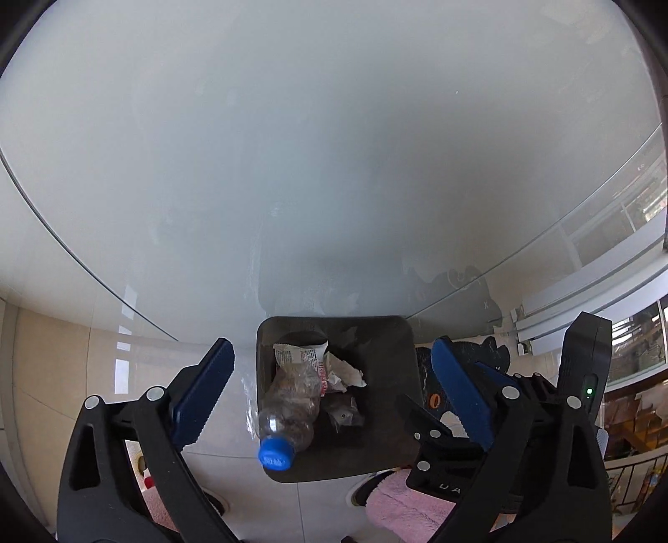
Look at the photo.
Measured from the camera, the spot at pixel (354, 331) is 34 cm away.
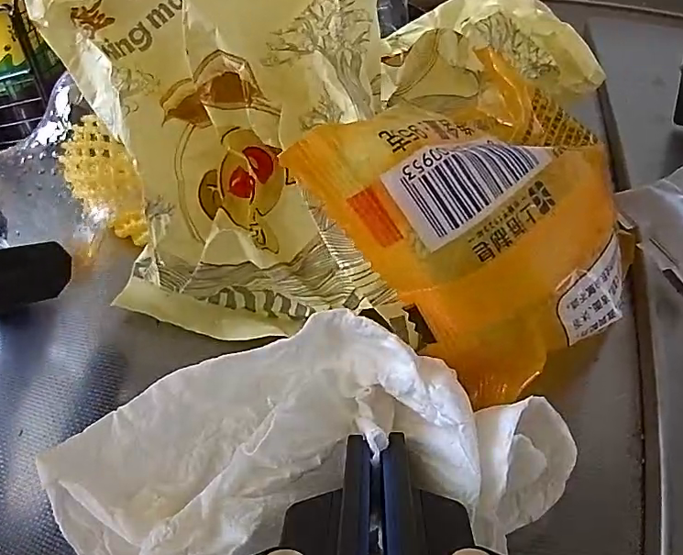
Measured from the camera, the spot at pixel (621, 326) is 15 cm away.
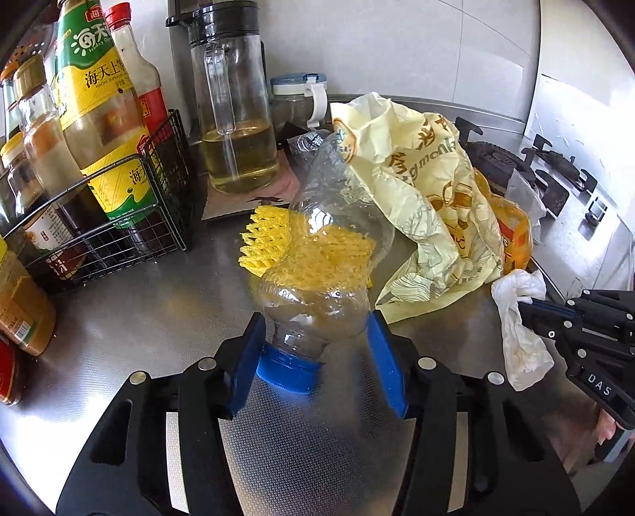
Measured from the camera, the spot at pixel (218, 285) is 17 cm away.
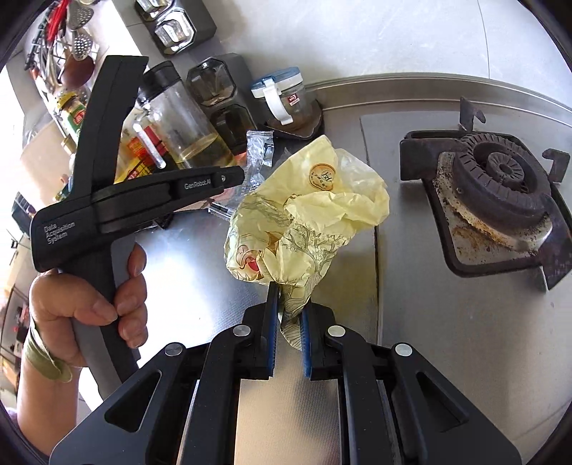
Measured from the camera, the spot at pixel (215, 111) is 32 cm away.
